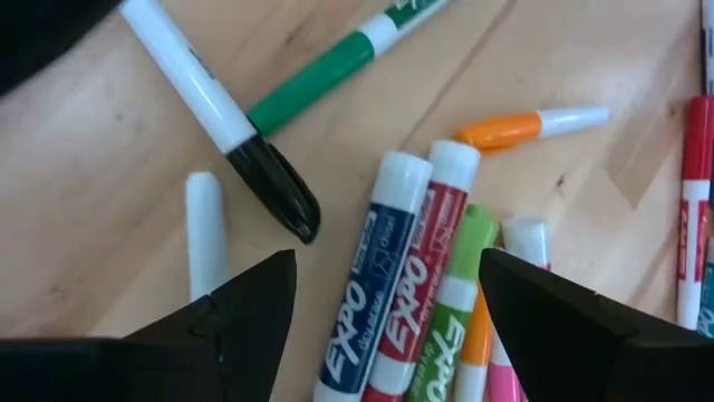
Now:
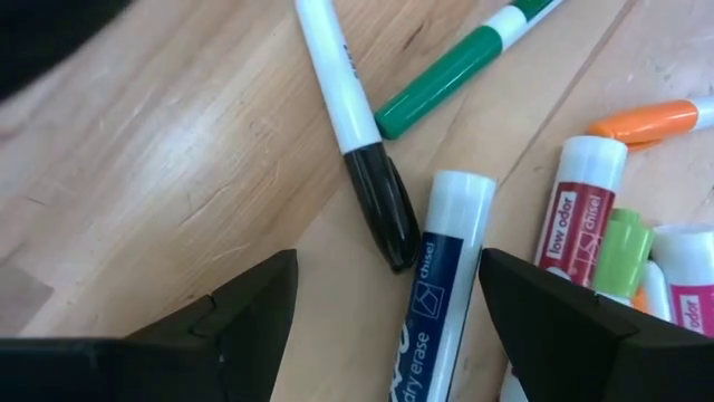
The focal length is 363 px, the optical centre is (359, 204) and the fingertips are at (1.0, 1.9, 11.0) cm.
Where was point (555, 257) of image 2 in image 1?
[415, 247]
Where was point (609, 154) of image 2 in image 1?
[464, 159]
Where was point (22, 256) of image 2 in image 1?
out of view
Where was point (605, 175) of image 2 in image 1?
[459, 177]
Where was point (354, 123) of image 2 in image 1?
[221, 122]
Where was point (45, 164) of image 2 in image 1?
out of view
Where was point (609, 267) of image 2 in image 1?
[462, 256]
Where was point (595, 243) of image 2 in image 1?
[447, 236]
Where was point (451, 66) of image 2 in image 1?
[324, 68]
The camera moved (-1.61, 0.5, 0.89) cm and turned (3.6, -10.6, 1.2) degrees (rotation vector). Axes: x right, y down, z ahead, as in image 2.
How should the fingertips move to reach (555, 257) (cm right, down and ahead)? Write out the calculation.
In image 1: (415, 247)
Lens distortion: small
Corrected for the turn = (415, 247) rotated by (-3.6, 10.6, -1.2) degrees = (489, 271)
Shift in x = 489 - 555 = -66 px
Pixels from centre = 489 - 359 = 130 px
Depth = (focal length · move right - pixels from centre · move ahead) / shift = (363 · (-1.61) - 130 · 0.89) / (-66) = (-584.43 - 115.7) / (-66) = -700.13 / (-66) = 10.6 cm
Right of the camera = (x - centre x) · depth / focal length = (555 - 359) · 10.6 / 363 = 5.7 cm
Down from the camera = (y - centre y) · depth / focal length = (257 - 204) · 10.6 / 363 = 1.5 cm
Offset = (right, down, depth) - fingertips = (5.7, 1.5, 10.6) - (1.0, 1.9, 11.0) = (4.7, -0.4, -0.4) cm
Between the fingers? maybe
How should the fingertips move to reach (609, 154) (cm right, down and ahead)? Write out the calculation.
In image 1: (464, 159)
Lens distortion: small
Corrected for the turn = (464, 159) rotated by (-3.6, 10.6, -1.2) degrees = (540, 177)
Shift in x = 540 - 609 = -69 px
Pixels from centre = 540 - 359 = 181 px
Depth = (focal length · move right - pixels from centre · move ahead) / shift = (363 · (-1.61) - 181 · 0.89) / (-69) = (-584.43 - 161.09) / (-69) = -745.52 / (-69) = 10.8 cm
Right of the camera = (x - centre x) · depth / focal length = (609 - 359) · 10.8 / 363 = 7.4 cm
Down from the camera = (y - centre y) · depth / focal length = (154 - 204) · 10.8 / 363 = -1.5 cm
Offset = (right, down, depth) - fingertips = (7.4, -1.5, 10.8) - (1.0, 1.9, 11.0) = (6.4, -3.4, -0.2) cm
Between the fingers? no
